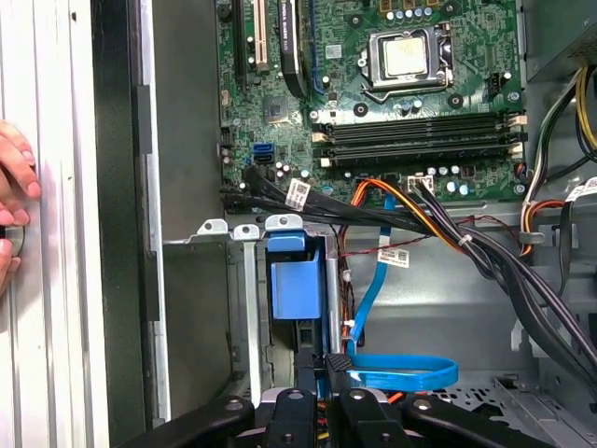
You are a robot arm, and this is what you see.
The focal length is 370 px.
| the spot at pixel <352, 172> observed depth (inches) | 12 |
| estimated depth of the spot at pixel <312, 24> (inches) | 12 |
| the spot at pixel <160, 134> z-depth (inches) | 8 |
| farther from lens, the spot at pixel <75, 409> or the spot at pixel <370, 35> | spot at pixel <75, 409> |
